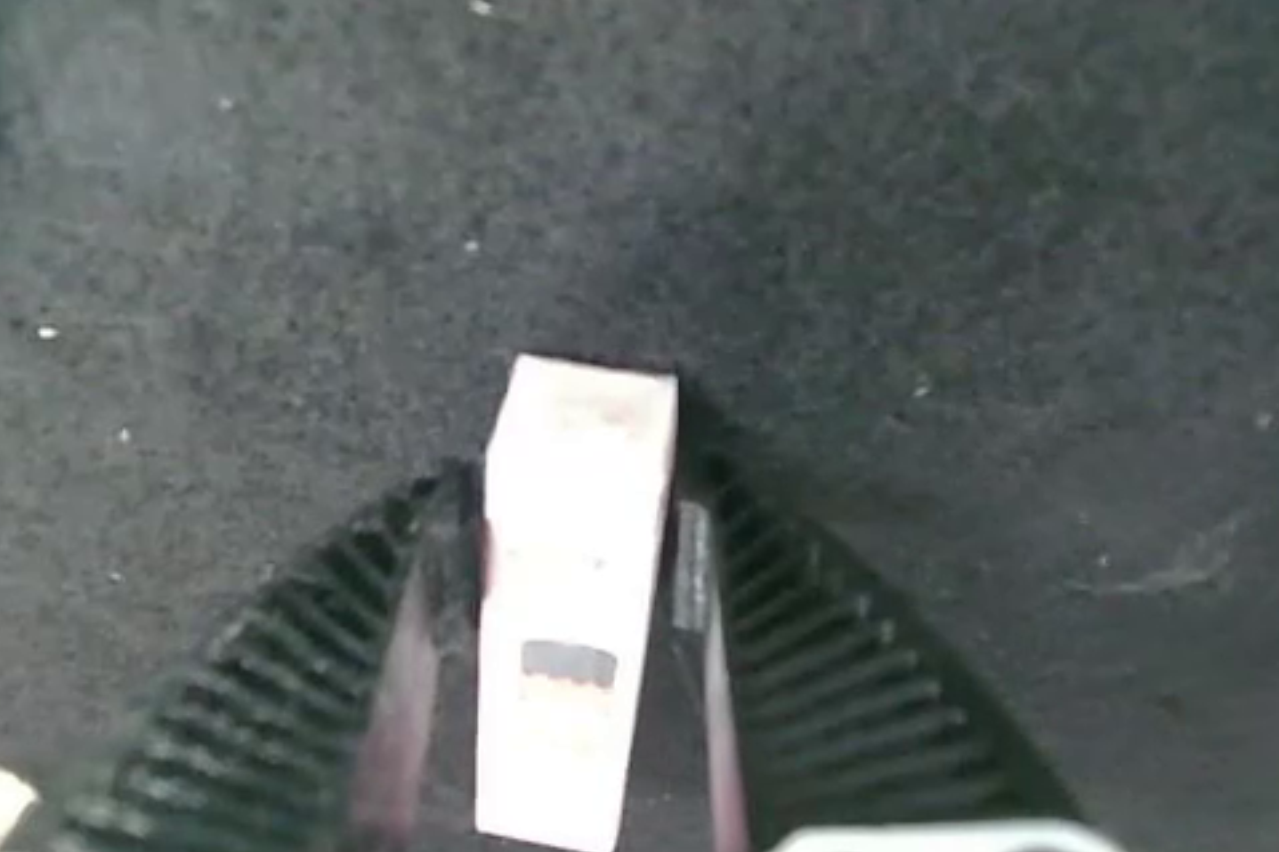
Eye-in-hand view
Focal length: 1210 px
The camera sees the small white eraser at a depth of five inches.
